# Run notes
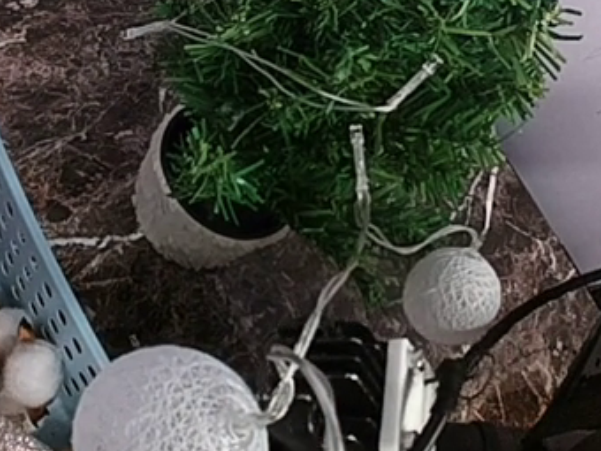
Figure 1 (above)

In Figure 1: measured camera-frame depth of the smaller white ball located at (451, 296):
0.285m
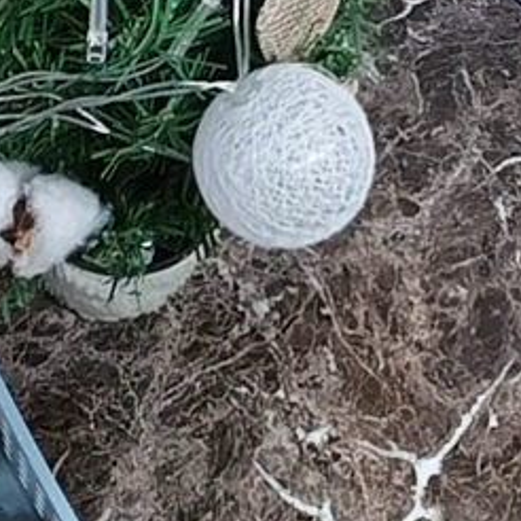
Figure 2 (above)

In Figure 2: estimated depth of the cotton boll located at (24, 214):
0.207m
